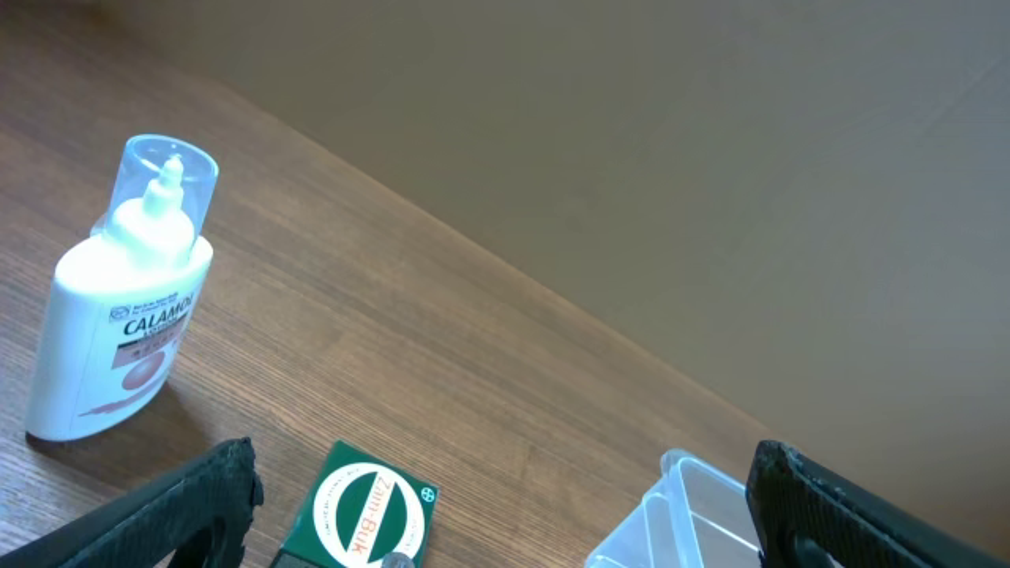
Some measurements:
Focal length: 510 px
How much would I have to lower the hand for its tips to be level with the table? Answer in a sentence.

The tips are 173 mm up.

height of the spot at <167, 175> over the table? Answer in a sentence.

It's 128 mm up.

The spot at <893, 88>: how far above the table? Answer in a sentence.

It's 377 mm up.

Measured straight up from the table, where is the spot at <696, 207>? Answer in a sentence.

It's 179 mm up.

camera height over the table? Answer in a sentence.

It's 238 mm up.

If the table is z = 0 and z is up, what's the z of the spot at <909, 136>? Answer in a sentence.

It's 354 mm up.

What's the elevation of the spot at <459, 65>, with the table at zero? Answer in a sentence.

Its height is 164 mm.

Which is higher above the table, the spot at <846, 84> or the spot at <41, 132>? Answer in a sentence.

It's the spot at <846, 84>.

